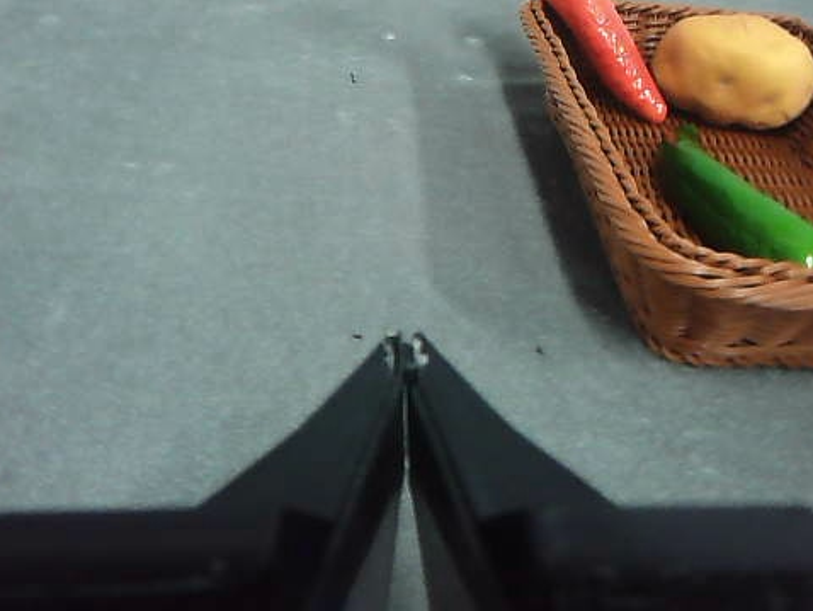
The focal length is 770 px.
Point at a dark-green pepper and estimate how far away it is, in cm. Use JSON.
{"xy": [742, 210], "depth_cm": 33.6}
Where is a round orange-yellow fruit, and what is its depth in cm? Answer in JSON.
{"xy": [732, 68], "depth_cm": 44.1}
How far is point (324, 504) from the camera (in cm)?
7.9
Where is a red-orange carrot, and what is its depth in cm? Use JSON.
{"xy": [589, 7], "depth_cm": 45.8}
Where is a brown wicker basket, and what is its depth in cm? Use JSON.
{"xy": [732, 295], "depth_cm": 25.3}
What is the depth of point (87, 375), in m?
0.272
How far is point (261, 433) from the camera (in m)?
0.259
